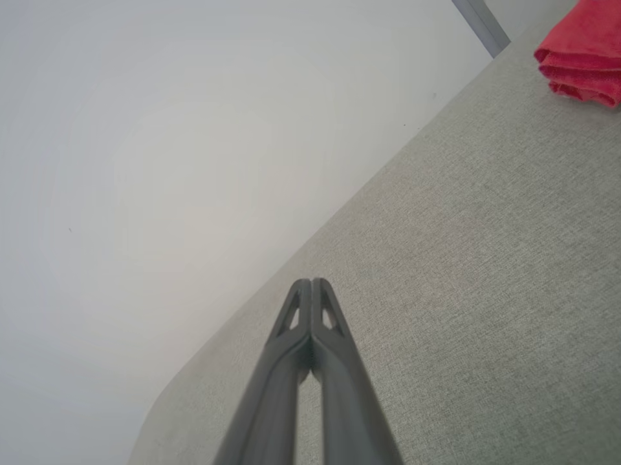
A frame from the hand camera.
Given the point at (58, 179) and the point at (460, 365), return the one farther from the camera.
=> the point at (58, 179)
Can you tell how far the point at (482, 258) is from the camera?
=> 201 mm
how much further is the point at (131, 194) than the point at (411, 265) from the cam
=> 293 mm
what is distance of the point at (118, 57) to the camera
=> 487 mm
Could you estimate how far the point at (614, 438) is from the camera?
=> 109 mm
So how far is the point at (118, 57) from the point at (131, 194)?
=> 206 mm
